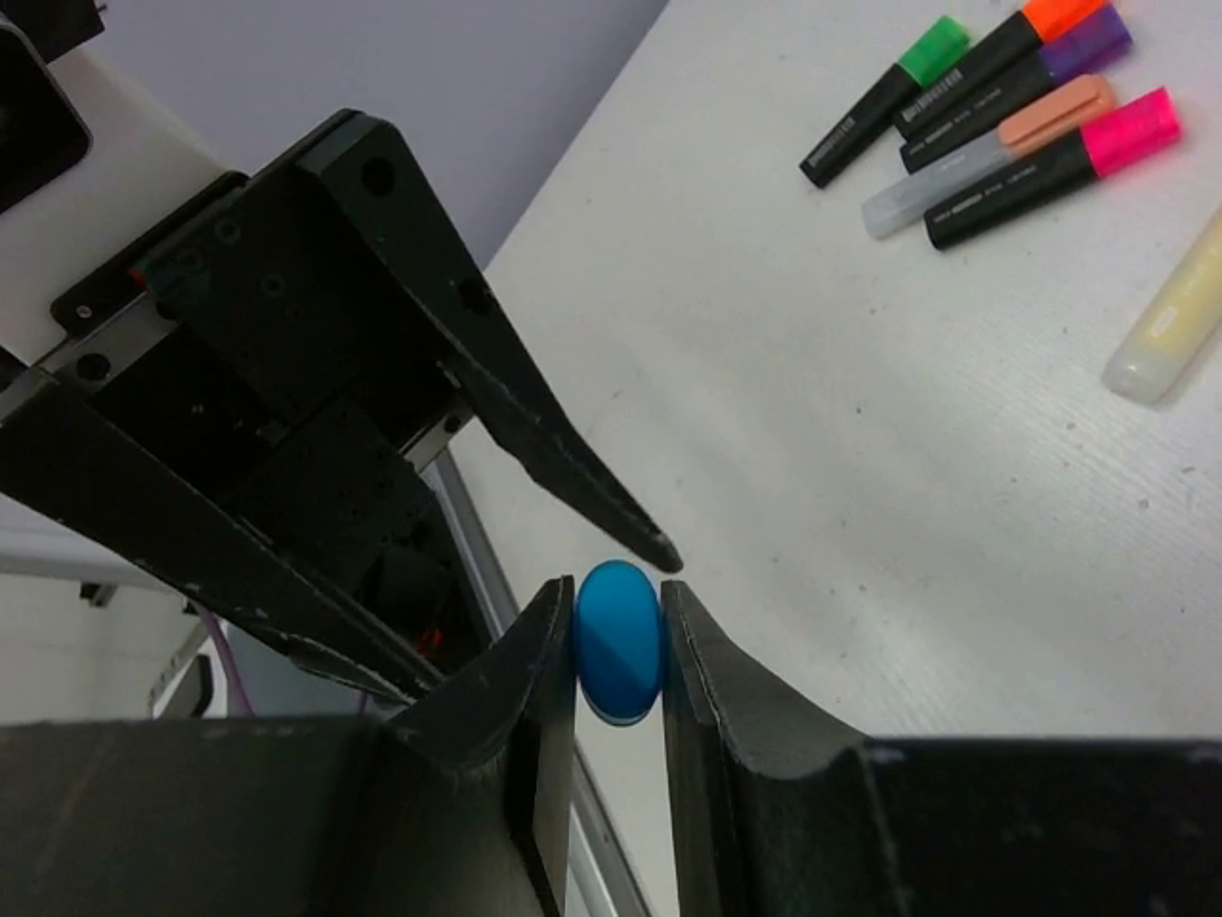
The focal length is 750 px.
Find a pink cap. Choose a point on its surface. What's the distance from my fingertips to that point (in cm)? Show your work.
Where the fingertips would meet: at (619, 560), depth ≈ 14.9 cm
Pink cap: at (1138, 128), depth ≈ 31.0 cm
Forward = object depth − fingertip depth = 31.0 − 14.9 = 16.1 cm
Right of the fingertips ≈ 21.5 cm
Down from the fingertips ≈ -16.0 cm
Distance = √(forward² + right² + down²) = √(16.1² + 21.5² + (-16.0)²) = 31.3 cm
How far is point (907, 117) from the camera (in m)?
0.398
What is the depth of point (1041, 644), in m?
0.289
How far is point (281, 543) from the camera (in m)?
0.189
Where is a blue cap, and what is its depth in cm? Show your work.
Pixel: (617, 616)
Opposite edges: (618, 562), (618, 725)
Apparent size = 725 − 562 = 163 px
Physical size ≈ 2.7 cm
Depth = focal length × physical size ÷ apparent size = 750 × 2.7 ÷ 163 = 12.4 cm
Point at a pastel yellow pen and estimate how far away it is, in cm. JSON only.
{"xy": [1180, 316], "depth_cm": 27.8}
